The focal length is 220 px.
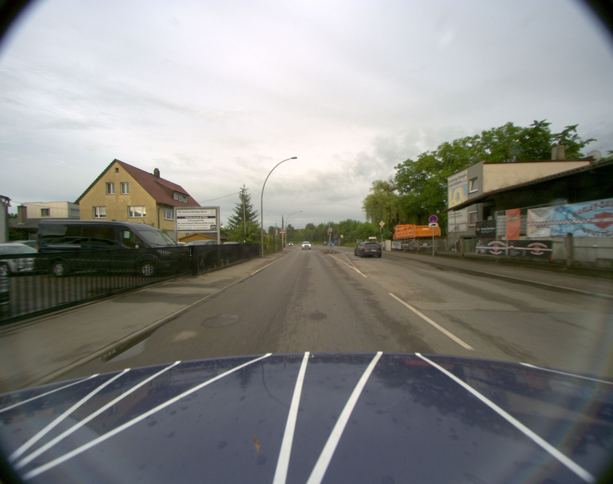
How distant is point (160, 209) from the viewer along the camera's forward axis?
25.7m

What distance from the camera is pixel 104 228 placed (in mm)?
8939

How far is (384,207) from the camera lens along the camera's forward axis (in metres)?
33.1

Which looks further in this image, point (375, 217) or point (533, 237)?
point (375, 217)

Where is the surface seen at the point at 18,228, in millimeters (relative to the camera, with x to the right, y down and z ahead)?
(-31943, -1746, 23770)

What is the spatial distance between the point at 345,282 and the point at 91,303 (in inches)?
304

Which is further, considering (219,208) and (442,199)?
(442,199)

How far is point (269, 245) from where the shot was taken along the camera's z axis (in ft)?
82.4

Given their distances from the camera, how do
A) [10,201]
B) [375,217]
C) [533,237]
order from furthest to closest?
[375,217] > [10,201] > [533,237]

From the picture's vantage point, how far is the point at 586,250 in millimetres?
8440

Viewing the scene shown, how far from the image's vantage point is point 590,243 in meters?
8.36

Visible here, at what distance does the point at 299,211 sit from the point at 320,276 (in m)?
40.8

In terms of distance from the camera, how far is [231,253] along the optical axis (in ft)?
45.1

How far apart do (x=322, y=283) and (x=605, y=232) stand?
1055cm

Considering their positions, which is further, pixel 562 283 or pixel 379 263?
pixel 379 263

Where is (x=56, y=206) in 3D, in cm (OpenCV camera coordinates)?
(-5459, -831, 4676)

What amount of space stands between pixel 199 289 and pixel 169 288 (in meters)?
1.04

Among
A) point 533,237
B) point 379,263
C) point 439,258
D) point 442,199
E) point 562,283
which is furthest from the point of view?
point 442,199

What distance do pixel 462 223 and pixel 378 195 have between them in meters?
14.0

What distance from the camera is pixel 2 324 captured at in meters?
4.31

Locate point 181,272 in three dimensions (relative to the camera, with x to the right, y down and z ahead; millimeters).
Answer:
(-5215, 1158, 8859)

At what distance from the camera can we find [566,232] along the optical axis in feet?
29.9

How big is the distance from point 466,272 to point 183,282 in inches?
516
